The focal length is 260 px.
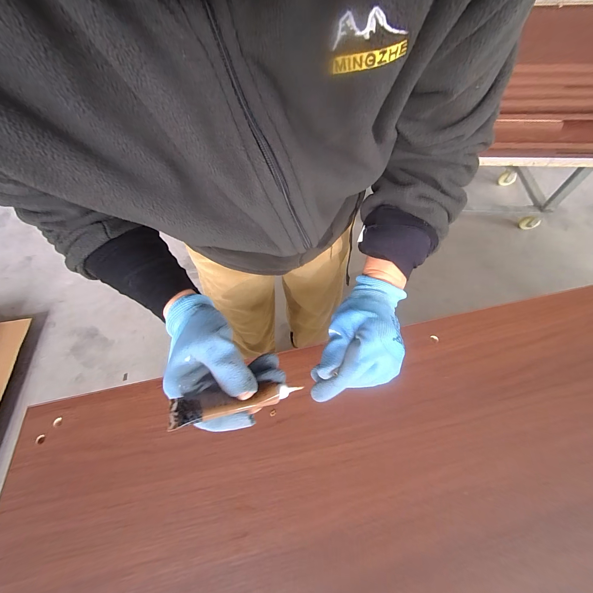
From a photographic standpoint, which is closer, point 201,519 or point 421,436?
point 201,519

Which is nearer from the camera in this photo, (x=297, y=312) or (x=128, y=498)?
(x=128, y=498)

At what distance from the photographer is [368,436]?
32.7cm

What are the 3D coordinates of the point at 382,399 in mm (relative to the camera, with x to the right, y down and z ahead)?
(115, 137, 346)

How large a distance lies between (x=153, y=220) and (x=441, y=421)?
15.55 inches

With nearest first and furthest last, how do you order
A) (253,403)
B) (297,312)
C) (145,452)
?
(253,403) → (145,452) → (297,312)

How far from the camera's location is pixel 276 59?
6.45 inches

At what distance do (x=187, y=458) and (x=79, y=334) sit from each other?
1.439 m

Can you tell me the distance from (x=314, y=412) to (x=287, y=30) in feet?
1.199

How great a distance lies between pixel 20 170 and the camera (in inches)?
6.04

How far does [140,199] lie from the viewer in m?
0.186

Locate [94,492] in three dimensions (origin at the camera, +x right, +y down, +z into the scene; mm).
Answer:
(-236, 228, 302)

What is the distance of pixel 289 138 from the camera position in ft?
0.646

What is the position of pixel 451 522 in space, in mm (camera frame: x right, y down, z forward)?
(169, 246, 283)

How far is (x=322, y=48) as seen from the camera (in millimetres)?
158

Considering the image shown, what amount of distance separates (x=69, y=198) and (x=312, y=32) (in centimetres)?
18.7

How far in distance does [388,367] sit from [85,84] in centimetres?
31.2

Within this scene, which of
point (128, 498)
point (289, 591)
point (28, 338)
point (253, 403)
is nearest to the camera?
point (253, 403)

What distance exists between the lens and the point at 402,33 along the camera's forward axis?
14.9 centimetres

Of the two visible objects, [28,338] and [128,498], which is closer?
[128,498]

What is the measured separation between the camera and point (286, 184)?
8.36 inches

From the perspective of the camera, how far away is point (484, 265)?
160.2 cm

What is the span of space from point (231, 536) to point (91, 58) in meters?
0.417
